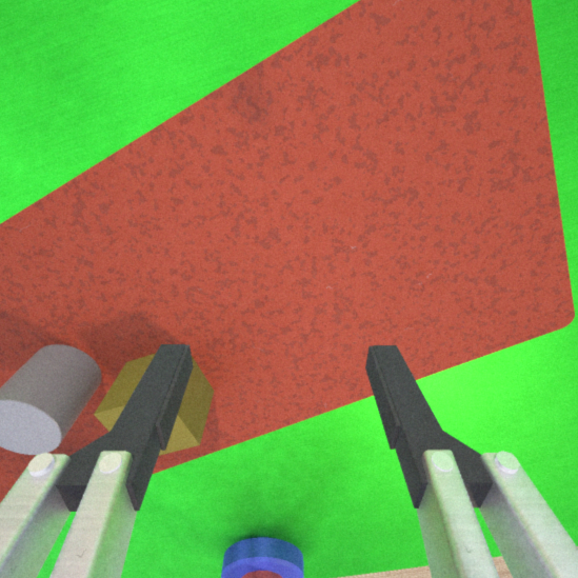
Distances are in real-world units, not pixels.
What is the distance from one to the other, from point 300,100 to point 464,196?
0.11m

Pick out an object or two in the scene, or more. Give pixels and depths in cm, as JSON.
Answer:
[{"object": "cylinder", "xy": [44, 399], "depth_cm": 20.8}]

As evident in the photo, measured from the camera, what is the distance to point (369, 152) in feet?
0.60

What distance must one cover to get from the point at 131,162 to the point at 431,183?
0.17 m

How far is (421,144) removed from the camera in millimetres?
182

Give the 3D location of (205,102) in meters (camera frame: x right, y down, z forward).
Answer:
(-0.042, -0.094, 0.172)

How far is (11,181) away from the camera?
0.19m

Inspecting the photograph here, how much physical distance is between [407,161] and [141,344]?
0.21 meters

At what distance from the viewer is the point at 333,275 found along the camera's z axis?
0.22m

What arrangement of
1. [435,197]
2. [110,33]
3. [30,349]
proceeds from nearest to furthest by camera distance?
[110,33] < [435,197] < [30,349]

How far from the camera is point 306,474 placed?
31.7cm

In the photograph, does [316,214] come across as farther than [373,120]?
Yes

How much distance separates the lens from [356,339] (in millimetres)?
243

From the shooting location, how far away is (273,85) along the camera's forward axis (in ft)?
0.55

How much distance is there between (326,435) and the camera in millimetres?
292

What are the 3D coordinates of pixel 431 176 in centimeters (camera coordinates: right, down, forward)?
(7.9, -6.3, 18.9)

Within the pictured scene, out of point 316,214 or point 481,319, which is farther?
point 481,319

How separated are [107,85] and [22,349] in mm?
192
